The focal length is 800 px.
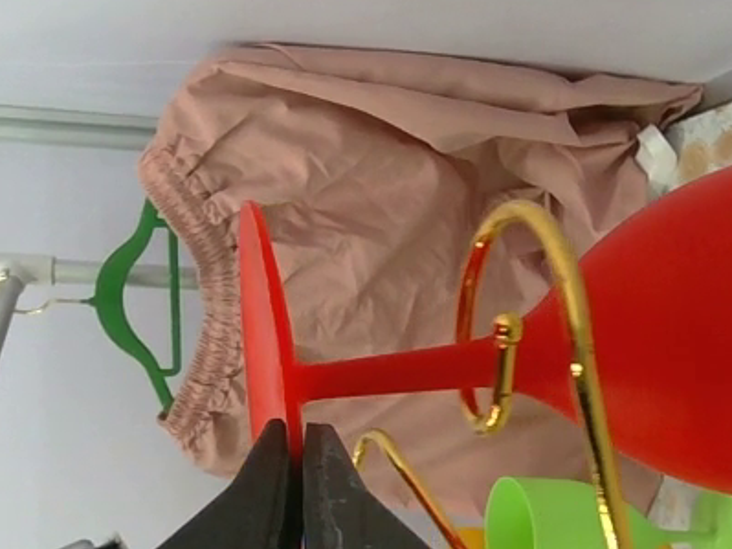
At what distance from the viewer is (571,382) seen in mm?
157

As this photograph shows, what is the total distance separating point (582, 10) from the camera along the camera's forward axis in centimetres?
52.4

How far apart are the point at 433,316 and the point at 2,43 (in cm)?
41.3

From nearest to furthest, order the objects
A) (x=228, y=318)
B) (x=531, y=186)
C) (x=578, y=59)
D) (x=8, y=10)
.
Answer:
(x=8, y=10), (x=578, y=59), (x=228, y=318), (x=531, y=186)

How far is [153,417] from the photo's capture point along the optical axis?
0.809 m

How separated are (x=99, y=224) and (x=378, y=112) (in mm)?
365

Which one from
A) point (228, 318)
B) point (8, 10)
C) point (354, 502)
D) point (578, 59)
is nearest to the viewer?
point (354, 502)

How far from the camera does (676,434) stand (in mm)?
158

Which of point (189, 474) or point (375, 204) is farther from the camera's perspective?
point (189, 474)

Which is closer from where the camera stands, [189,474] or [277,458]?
[277,458]

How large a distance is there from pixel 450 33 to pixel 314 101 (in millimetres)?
107

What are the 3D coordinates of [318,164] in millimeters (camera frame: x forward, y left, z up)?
(610, 37, 82)

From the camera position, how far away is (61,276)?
653 mm

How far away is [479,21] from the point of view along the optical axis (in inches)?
21.34

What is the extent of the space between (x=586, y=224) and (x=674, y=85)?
0.128m

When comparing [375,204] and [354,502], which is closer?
[354,502]

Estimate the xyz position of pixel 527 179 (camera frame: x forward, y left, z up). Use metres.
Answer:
(0.740, -0.144, 0.085)

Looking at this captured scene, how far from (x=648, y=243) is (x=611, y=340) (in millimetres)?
22

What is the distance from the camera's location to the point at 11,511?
2.544ft

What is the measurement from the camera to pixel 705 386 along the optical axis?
0.153 meters

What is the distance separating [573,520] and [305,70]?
1.178ft

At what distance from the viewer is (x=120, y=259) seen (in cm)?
63.1

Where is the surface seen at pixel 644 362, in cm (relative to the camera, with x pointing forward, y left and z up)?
(15.7, -5.4, -1.7)
